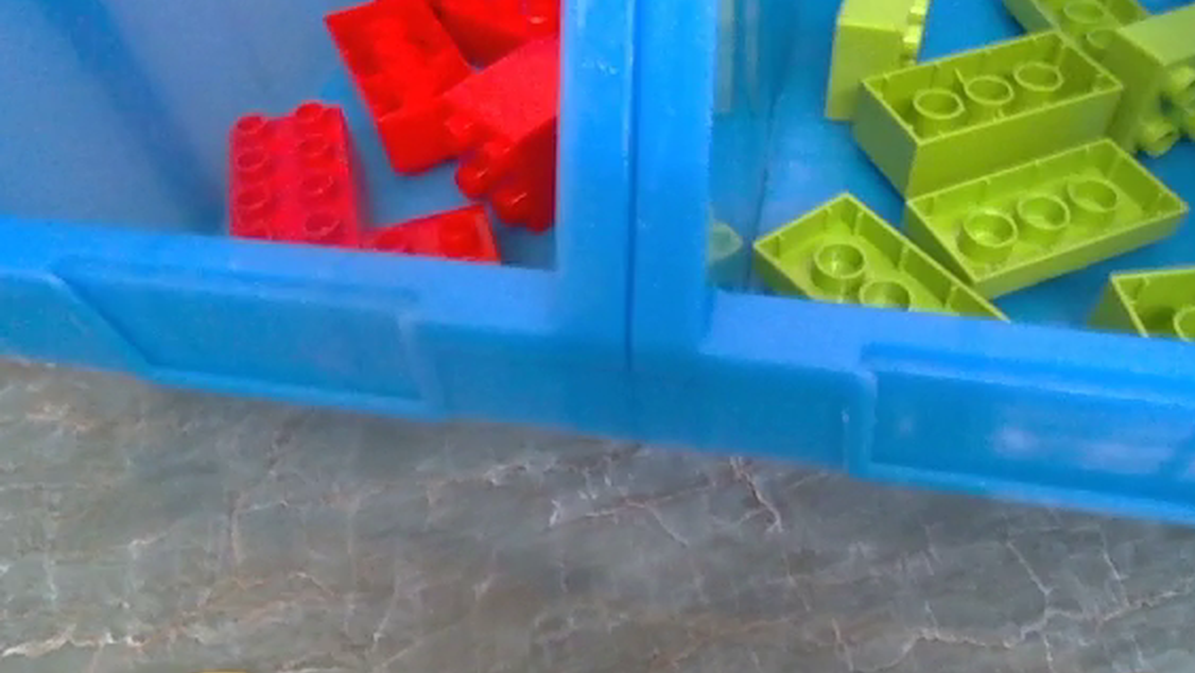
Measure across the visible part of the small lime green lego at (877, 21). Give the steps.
True span ≈ 2.5 cm
Endpoints: (840, 13), (921, 31)
Span in the image = √((921 - 840)² + (31 - 13)²) = 83 px
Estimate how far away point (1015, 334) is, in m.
0.138
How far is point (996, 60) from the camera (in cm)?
23.5
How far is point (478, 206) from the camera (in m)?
0.215
